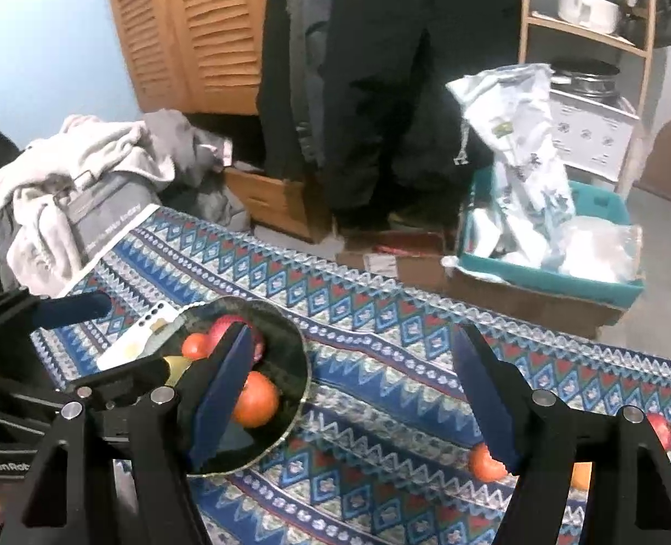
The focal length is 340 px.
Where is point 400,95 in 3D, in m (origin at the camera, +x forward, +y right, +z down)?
(0.522, 0.111, -0.305)

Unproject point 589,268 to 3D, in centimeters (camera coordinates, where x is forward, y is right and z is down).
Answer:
(45.5, 42.6, 0.4)

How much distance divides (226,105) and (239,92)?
3.06 inches

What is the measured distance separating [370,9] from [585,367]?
0.60 m

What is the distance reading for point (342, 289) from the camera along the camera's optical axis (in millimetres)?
465

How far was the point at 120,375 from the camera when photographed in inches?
4.88

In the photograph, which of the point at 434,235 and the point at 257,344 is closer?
the point at 257,344

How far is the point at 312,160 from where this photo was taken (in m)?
0.70

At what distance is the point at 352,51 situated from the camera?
46.0 cm

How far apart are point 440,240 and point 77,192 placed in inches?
33.11

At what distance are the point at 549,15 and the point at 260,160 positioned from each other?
0.98 metres

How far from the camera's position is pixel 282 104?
24.88 inches

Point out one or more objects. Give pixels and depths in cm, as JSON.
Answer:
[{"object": "patterned tablecloth", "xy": [393, 353], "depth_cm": 37.6}]

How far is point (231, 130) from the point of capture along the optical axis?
3.445 ft

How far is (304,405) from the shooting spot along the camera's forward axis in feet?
1.14

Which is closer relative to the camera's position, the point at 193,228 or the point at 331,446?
the point at 331,446

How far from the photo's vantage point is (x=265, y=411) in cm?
33.0

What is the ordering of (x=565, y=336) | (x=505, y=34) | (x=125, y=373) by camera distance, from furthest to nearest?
(x=505, y=34) > (x=565, y=336) > (x=125, y=373)
